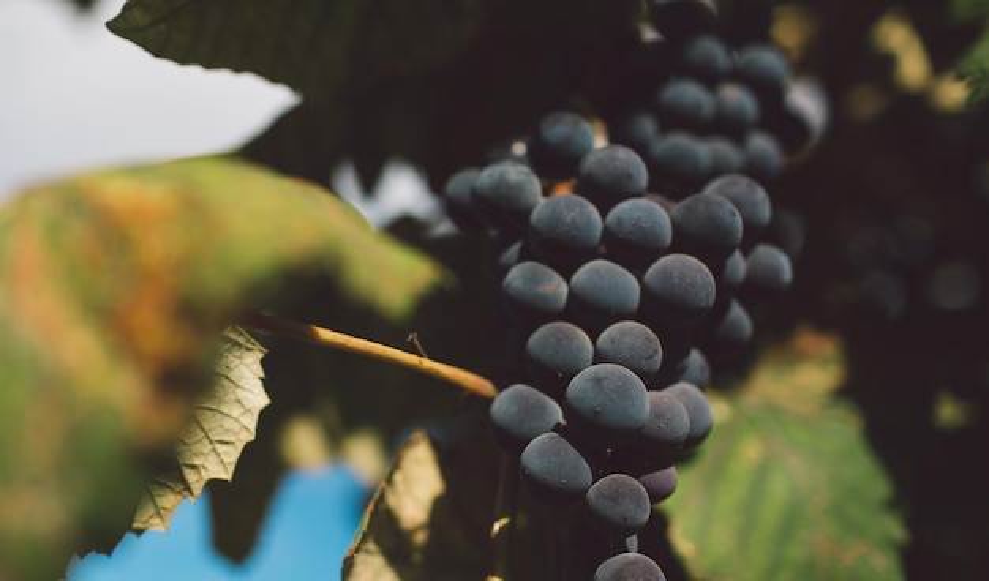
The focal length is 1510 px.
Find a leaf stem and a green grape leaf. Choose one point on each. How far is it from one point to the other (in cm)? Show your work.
Leaf stem: pixel (372, 351), depth ≈ 27.6 cm
Green grape leaf: pixel (210, 431), depth ≈ 28.5 cm
Difference in the image plane ≈ 3.5 cm
Depth difference = 28.5 - 27.6 = 0.9 cm
Total distance = √(difference in the image plane² + depth difference²) = √(3.5² + 0.9²) = 3.6 cm
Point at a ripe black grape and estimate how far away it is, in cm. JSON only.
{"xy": [605, 404], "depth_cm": 25.6}
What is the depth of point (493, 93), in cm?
37.4
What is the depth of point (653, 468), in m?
0.27
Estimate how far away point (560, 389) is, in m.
0.27
